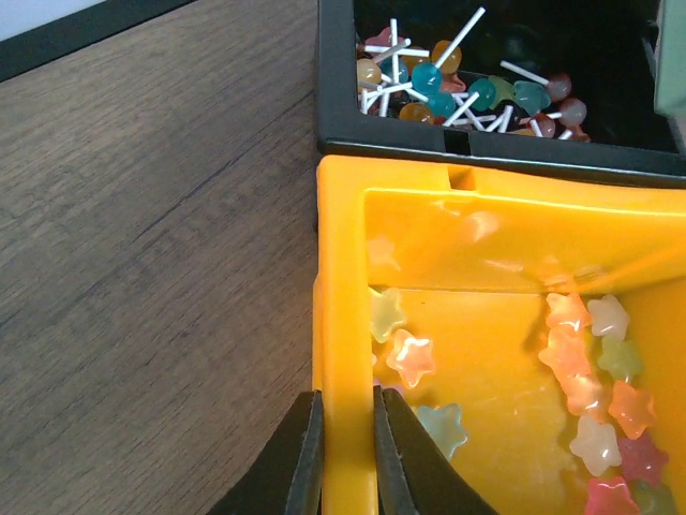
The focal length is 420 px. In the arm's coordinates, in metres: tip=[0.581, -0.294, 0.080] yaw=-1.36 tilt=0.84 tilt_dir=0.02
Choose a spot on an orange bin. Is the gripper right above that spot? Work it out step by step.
Orange bin: pixel (473, 241)
Spot straight below the gripper: (350, 414)
Offset right in the picture ≈ 0.043 m
Offset up in the picture ≈ 0.052 m
Picture right, in the arm's axes = (cos(yaw), sin(yaw)) = (cos(-1.36), sin(-1.36)) = (0.209, -0.978)
Picture up, in the arm's axes = (-sin(yaw), cos(yaw)) = (0.978, 0.209)
Move = offset right · picture right + offset up · picture up = 0.043 · (0.209, -0.978) + 0.052 · (0.978, 0.209) = (0.060, -0.031) m
Goal = tip + move = (0.581, -0.294) + (0.060, -0.031) = (0.641, -0.325) m
Distance to move = √(0.060² + (-0.031)²) = 0.068 m
Lined up (within 0.02 m)? 0.068 ≥ 0.02, so no
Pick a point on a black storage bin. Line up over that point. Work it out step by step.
Black storage bin: pixel (598, 42)
Spot straight below the gripper: (350, 414)
Offset right in the picture ≈ 0.123 m
Offset up in the picture ≈ 0.162 m
Picture right, in the arm's axes = (cos(yaw), sin(yaw)) = (cos(-1.36), sin(-1.36)) = (0.209, -0.978)
Picture up, in the arm's axes = (-sin(yaw), cos(yaw)) = (0.978, 0.209)
Move = offset right · picture right + offset up · picture up = 0.123 · (0.209, -0.978) + 0.162 · (0.978, 0.209) = (0.184, -0.086) m
Goal = tip + move = (0.581, -0.294) + (0.184, -0.086) = (0.765, -0.380) m
Distance to move = √(0.184² + (-0.086)²) = 0.203 m
Lined up already (within 0.02 m)? 0.203 ≥ 0.02, so no
